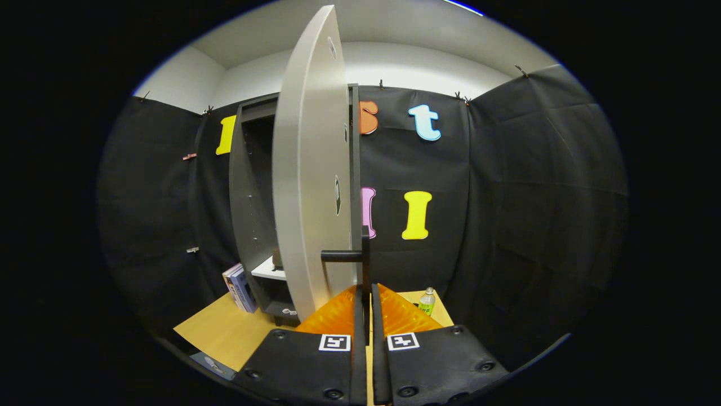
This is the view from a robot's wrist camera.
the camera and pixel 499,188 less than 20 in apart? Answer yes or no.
no
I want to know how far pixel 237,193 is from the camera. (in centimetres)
Roughly 42.4 cm from the viewpoint.
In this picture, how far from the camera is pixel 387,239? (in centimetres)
Roughly 89.5 cm.
